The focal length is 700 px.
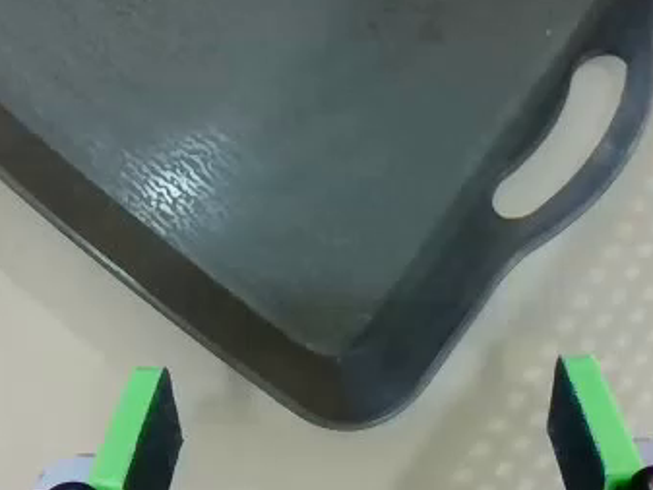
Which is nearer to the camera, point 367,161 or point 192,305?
point 192,305

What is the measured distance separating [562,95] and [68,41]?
0.197 metres

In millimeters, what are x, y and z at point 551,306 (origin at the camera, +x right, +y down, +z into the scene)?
(90, 26, 272)

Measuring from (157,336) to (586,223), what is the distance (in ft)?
0.574

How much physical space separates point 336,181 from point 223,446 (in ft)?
0.355

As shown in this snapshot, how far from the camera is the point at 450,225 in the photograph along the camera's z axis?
0.265 meters

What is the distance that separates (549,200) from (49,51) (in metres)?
0.196

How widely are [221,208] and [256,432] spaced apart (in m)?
0.085

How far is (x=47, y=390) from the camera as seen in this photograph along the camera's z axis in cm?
24.9

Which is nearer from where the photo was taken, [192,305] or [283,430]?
[192,305]

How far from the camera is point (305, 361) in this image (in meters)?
0.251

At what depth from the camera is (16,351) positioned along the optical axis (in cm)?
24.8

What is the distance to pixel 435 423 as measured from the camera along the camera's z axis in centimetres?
26.5

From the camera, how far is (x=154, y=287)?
0.227 metres

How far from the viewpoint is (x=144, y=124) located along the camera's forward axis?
25.2 cm

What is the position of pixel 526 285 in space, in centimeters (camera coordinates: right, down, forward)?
(7.9, 1.7, 27.2)

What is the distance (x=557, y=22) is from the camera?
275 millimetres

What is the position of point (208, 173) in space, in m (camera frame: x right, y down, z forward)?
(-0.043, -0.026, 0.255)

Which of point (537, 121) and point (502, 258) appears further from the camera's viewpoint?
point (537, 121)

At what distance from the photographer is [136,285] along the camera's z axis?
8.80 inches

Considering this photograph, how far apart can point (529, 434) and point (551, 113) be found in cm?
13.0
